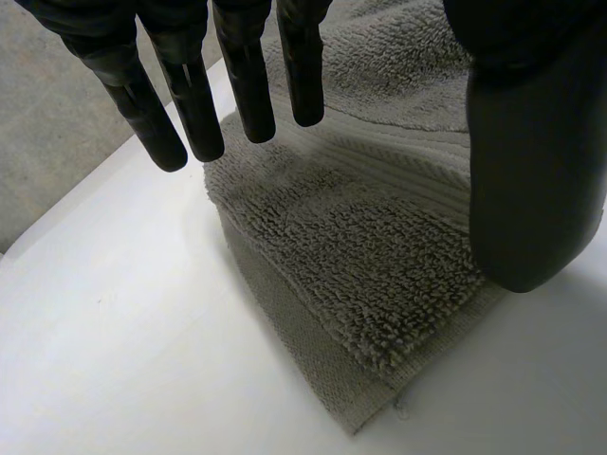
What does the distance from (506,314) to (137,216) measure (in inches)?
11.39

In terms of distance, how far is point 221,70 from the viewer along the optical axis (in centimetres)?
54.7

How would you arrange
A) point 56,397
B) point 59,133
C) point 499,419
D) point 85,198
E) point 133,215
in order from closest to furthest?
1. point 499,419
2. point 56,397
3. point 133,215
4. point 85,198
5. point 59,133

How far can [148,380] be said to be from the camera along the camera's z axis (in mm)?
167

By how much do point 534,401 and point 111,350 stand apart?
0.195 metres

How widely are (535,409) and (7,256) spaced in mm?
678

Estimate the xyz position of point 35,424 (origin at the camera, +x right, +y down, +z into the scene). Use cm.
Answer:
(-14.1, 10.2, 19.4)

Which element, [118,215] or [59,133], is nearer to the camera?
[118,215]

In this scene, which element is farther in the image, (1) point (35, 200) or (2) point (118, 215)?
(1) point (35, 200)

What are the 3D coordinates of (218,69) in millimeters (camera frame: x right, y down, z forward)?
(-130, -245, 563)

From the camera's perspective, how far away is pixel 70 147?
1.927 feet

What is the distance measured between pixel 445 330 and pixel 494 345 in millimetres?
14

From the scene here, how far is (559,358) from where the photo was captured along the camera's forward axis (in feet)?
0.318

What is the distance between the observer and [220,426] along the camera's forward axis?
13.2 centimetres

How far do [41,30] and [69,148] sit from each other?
0.541ft

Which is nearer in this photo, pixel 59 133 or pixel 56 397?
pixel 56 397

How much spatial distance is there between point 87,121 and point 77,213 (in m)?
0.216

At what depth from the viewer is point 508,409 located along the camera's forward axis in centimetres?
9.5

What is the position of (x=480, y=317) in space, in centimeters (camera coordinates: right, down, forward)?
(5.3, 2.6, 11.1)

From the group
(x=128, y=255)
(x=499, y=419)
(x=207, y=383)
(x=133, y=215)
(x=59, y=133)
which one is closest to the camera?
(x=499, y=419)

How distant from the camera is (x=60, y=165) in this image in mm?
591

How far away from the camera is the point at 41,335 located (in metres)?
0.266

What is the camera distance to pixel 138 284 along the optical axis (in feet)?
0.758
